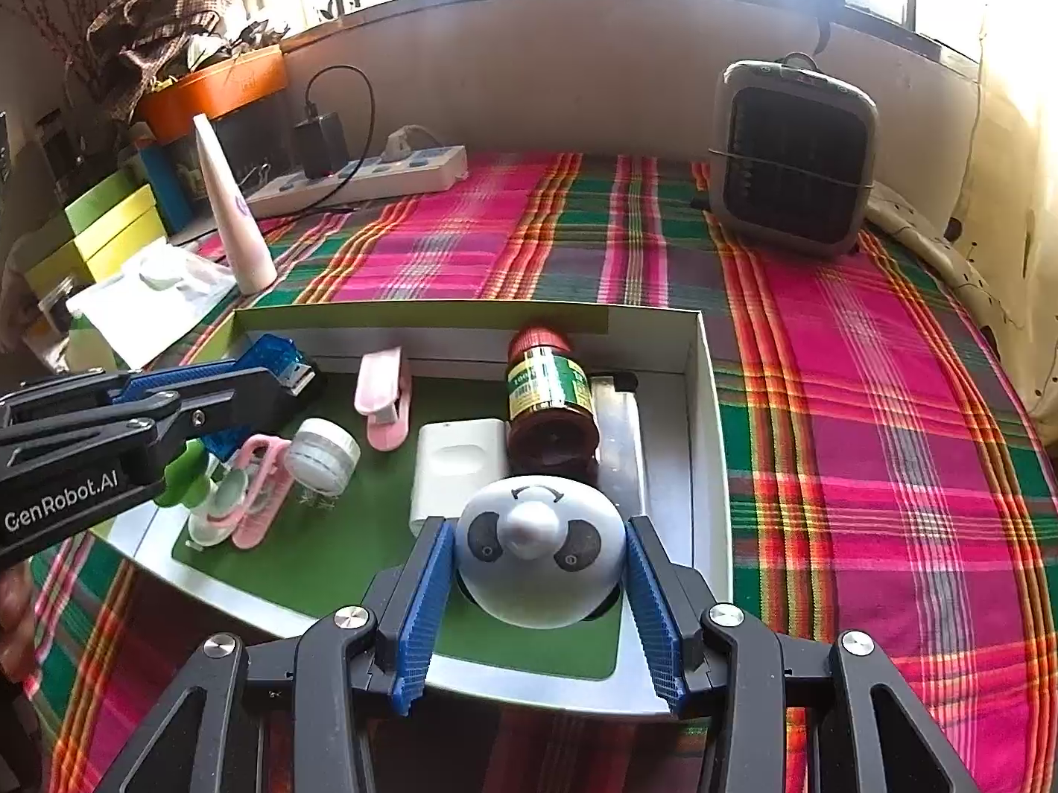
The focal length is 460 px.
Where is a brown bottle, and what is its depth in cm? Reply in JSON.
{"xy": [554, 432], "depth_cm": 15.2}
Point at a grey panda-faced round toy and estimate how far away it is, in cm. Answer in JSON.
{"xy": [542, 543], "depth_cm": 10.5}
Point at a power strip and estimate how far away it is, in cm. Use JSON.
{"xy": [430, 170], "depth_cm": 37.1}
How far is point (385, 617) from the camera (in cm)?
7.7
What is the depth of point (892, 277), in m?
0.259
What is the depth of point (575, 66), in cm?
39.2
